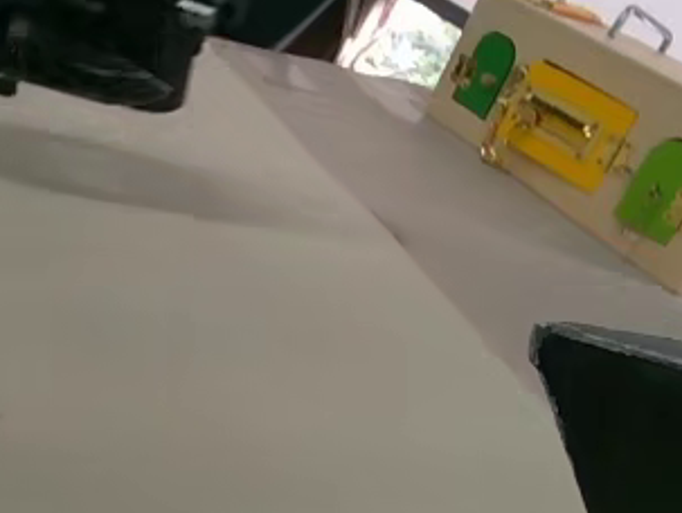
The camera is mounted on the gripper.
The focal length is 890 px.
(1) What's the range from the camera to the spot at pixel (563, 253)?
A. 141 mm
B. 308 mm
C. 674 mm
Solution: C.
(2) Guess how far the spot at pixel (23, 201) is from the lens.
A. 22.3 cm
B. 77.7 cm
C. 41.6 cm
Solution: C.
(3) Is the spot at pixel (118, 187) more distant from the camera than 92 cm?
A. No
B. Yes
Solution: A.
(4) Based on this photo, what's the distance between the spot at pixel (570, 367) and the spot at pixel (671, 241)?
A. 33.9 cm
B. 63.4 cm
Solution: B.
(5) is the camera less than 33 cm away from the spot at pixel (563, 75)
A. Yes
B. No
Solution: B.
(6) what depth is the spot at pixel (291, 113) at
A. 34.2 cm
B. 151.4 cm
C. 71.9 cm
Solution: C.
